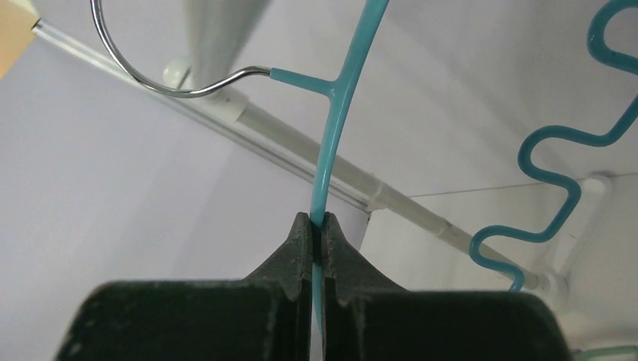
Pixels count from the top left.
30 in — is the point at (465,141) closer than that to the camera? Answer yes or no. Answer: yes
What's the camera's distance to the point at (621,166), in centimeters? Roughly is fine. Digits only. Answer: 45
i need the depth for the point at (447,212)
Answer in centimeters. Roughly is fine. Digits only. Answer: 72
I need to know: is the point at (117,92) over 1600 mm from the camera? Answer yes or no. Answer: no
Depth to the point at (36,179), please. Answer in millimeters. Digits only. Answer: 694
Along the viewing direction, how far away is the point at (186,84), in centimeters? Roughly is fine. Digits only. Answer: 24
